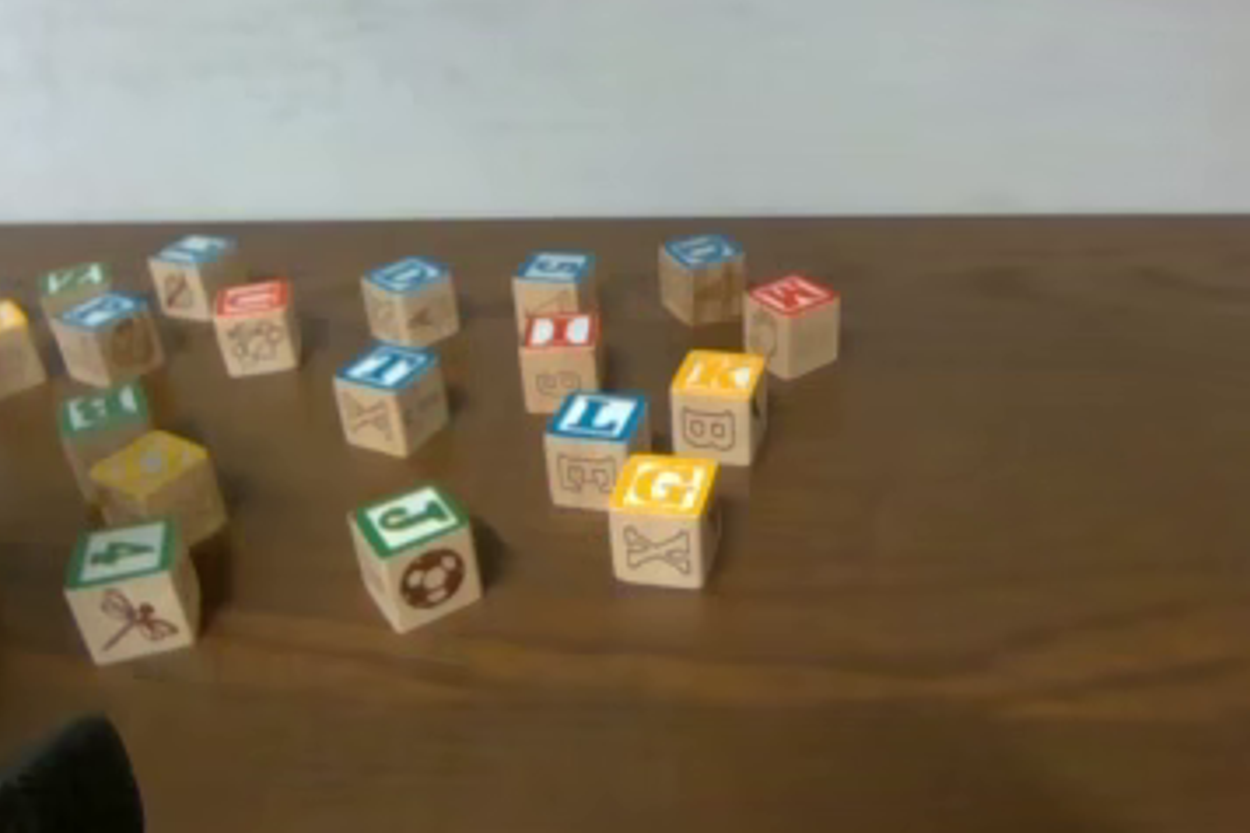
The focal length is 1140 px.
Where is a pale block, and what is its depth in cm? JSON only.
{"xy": [407, 530], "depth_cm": 34.5}
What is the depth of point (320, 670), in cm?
33.9
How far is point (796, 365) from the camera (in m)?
0.468
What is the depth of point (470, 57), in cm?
58.9
